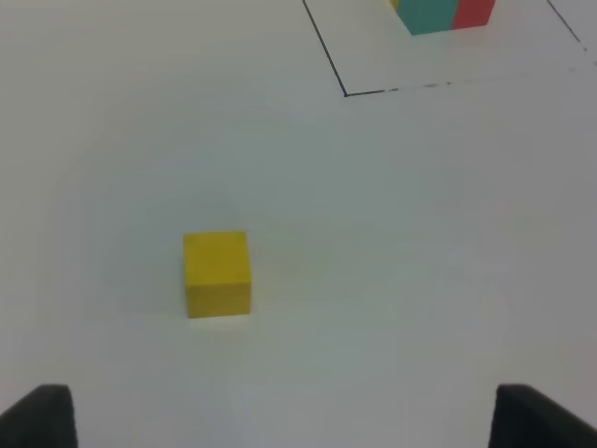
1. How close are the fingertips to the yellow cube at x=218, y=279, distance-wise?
roughly 255 millimeters
